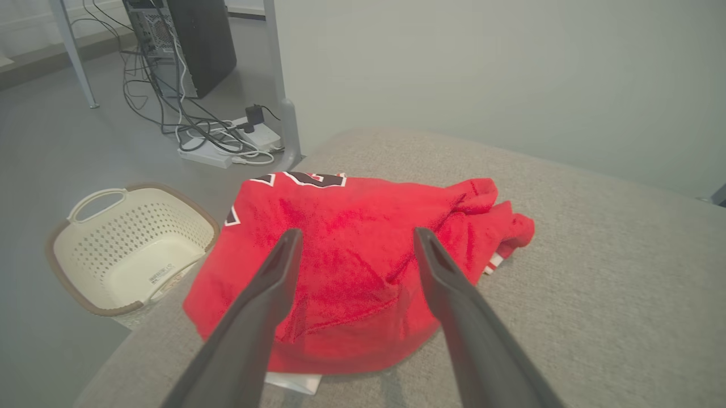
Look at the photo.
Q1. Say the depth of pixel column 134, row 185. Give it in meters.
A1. Maybe 0.613 meters.

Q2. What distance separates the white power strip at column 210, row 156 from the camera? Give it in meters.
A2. 0.935 meters or so.

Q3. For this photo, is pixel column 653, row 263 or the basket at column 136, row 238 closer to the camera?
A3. Pixel column 653, row 263, by the look of it.

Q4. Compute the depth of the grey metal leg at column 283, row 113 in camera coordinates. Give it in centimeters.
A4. 76.0 centimeters or so.

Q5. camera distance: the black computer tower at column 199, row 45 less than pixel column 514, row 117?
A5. no

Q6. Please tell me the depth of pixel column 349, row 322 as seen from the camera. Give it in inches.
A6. Roughly 4.8 inches from the viewpoint.

